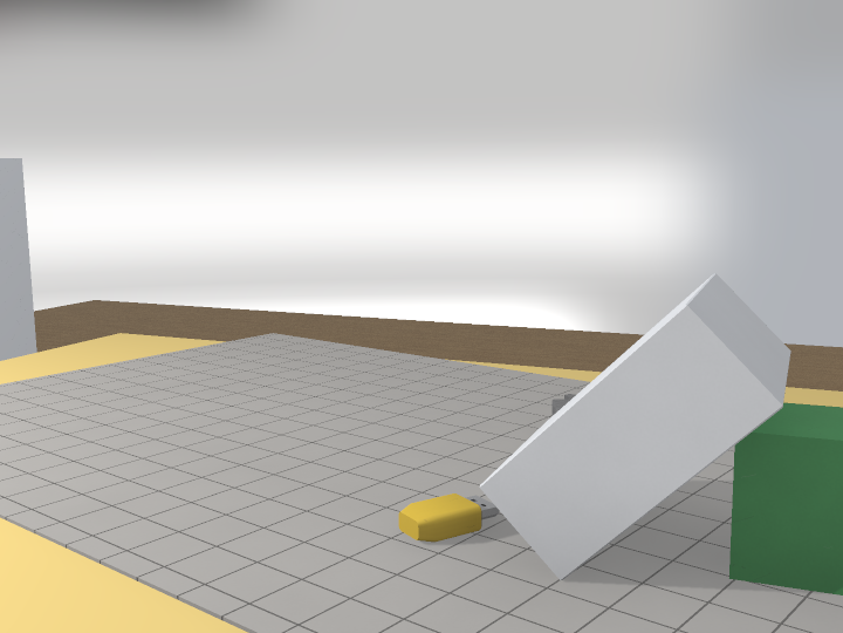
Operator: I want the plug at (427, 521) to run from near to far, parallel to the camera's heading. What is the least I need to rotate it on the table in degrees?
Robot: ~58°
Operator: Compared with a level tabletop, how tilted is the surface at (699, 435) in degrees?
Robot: ~90°
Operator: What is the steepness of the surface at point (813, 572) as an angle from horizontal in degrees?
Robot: ~90°
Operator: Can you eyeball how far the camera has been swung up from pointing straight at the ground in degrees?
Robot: ~81°
